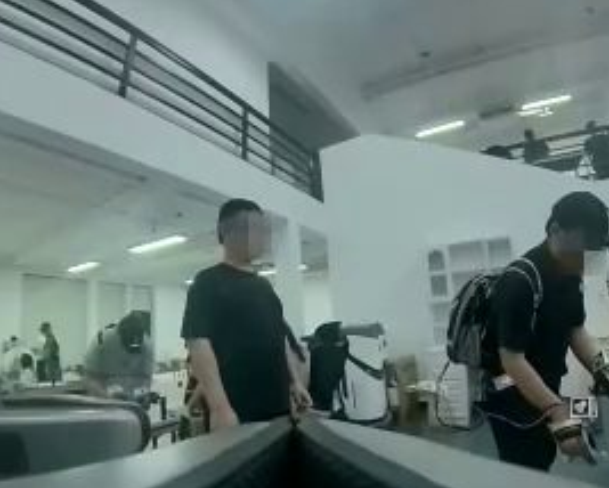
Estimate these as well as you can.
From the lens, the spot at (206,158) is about 3.36 m away.
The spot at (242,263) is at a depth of 1.60 m.
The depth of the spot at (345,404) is 3.14 m.
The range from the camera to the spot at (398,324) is 4.21 m.
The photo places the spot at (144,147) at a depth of 2.79 m.
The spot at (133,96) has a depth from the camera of 2.86 m.
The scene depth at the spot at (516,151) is 5.75 m.
